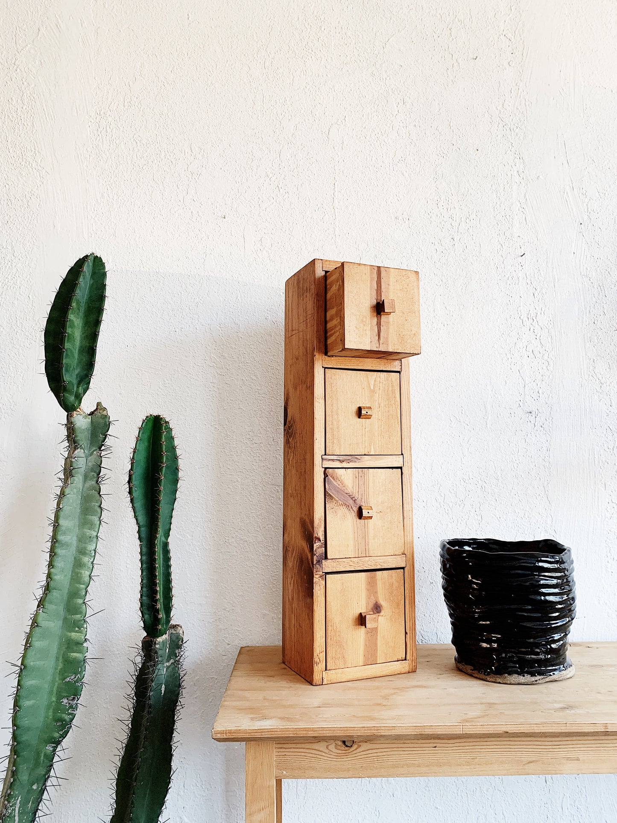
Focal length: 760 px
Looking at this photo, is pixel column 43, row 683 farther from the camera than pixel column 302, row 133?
No.

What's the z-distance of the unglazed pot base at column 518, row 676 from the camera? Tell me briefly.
Maybe 90.6 centimetres.

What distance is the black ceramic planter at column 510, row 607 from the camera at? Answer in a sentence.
The camera is 90.6 centimetres from the black ceramic planter at column 510, row 607.

